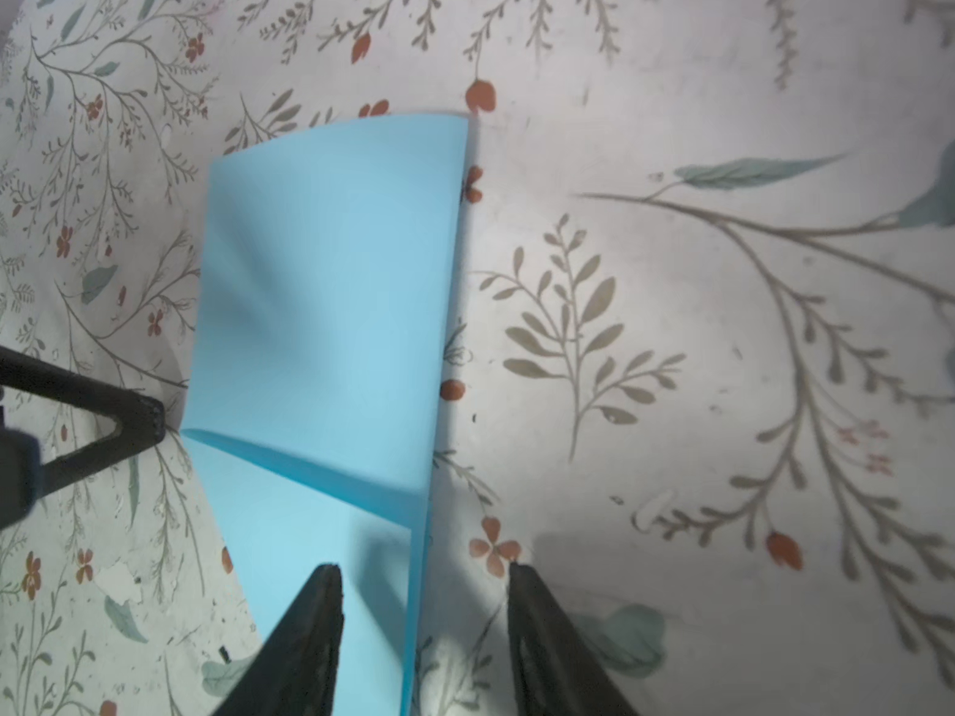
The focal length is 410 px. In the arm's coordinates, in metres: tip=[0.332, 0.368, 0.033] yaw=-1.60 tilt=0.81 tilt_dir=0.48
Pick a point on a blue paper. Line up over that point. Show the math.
Blue paper: pixel (332, 205)
Going straight down, the gripper lands at: (447, 572)
Offset right in the picture ≈ -0.034 m
Offset up in the picture ≈ 0.103 m
Picture right, in the arm's axes = (cos(yaw), sin(yaw)) = (cos(-1.60), sin(-1.60)) = (-0.029, -1.000)
Picture up, in the arm's axes = (-sin(yaw), cos(yaw)) = (1.000, -0.029)
Move = offset right × picture right + offset up × picture up = -0.034 × (-0.029, -1.000) + 0.103 × (1.000, -0.029) = (0.104, 0.031) m
Target = tip + move = (0.332, 0.368) + (0.104, 0.031) = (0.436, 0.399) m
Distance to move = √(0.104² + 0.031²) = 0.109 m
Already lined up (within 0.02 m)? 0.109 ≥ 0.02, so no
